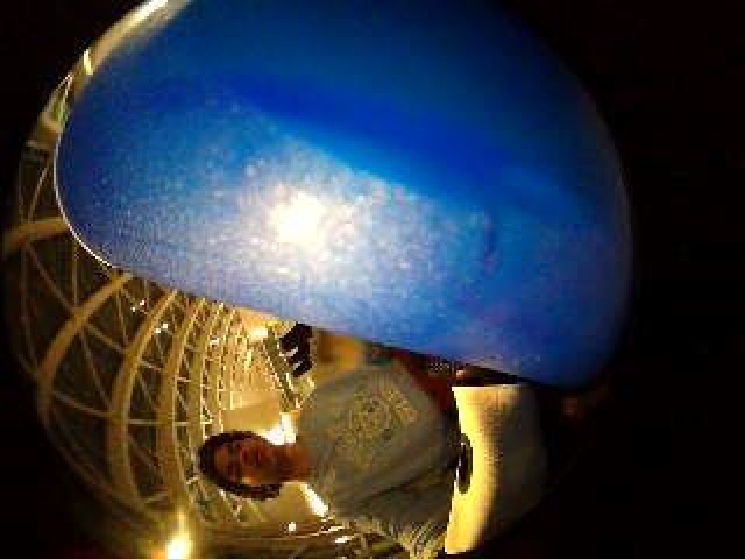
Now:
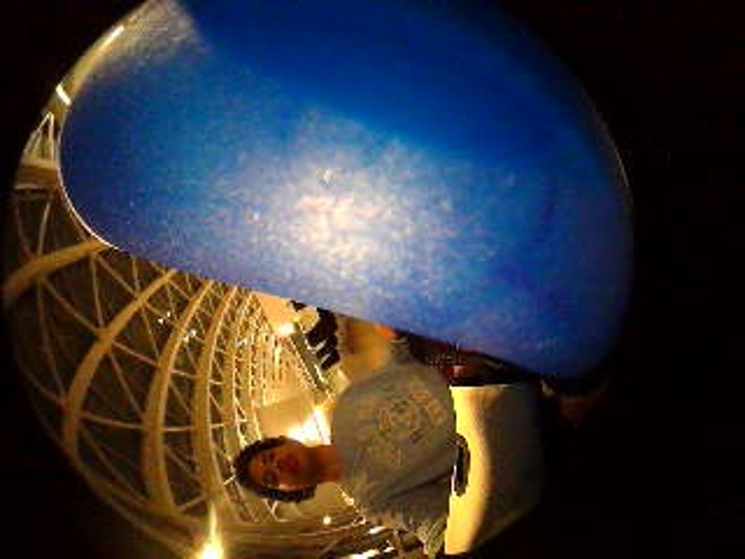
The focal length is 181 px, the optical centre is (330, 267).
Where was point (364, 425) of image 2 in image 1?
[333, 423]
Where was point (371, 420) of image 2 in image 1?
[341, 418]
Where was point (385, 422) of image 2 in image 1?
[355, 421]
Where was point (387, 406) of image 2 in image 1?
[357, 405]
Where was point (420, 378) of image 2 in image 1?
[391, 378]
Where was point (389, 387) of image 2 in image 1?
[360, 386]
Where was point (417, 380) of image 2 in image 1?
[388, 380]
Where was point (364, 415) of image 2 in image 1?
[334, 413]
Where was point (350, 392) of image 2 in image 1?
[320, 390]
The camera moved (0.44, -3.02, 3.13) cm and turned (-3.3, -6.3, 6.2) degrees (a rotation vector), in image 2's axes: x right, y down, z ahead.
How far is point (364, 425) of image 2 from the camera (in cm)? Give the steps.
Match in image 1: (333, 423)
Lens distortion: too large to triangulate
Depth ~ 39.3 cm
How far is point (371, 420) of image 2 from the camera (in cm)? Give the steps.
Match in image 1: (341, 418)
Lens distortion: too large to triangulate
Depth ~ 39.3 cm
